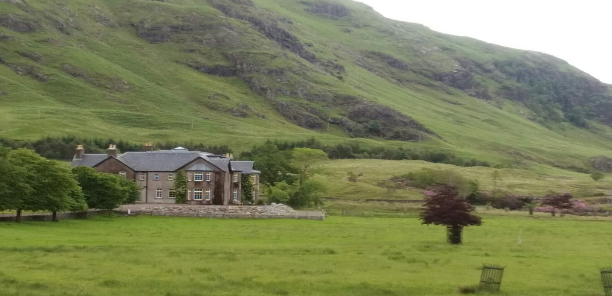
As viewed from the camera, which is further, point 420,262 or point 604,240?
point 604,240

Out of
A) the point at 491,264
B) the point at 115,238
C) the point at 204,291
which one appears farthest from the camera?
the point at 115,238

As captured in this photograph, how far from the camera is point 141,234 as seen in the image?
5919 centimetres

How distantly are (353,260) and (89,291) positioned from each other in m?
16.9

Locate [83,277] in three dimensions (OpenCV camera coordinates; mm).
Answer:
(-10420, 6080, 34344)

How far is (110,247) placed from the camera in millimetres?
46250

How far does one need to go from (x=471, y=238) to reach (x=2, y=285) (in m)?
40.4

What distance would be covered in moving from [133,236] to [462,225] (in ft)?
82.8

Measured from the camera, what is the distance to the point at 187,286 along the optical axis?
33.0m

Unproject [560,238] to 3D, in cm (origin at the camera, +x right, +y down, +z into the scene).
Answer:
(2134, 764, 6159)

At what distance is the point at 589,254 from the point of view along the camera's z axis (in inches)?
1939

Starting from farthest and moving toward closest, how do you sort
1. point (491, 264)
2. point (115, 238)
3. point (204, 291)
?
point (115, 238) > point (491, 264) > point (204, 291)

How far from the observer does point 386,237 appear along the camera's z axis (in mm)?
60500

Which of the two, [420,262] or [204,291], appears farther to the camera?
[420,262]

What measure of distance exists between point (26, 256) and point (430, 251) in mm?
25330

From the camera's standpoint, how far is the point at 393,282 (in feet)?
116

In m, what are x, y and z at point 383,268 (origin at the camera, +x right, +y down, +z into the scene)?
(4.27, 6.61, 40.25)

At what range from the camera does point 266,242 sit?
53969mm

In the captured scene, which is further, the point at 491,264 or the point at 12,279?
the point at 491,264

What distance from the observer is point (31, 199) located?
67.1 metres

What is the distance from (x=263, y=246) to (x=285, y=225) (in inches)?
961

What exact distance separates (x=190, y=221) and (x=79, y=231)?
20.0 m

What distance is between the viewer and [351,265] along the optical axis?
4084 centimetres
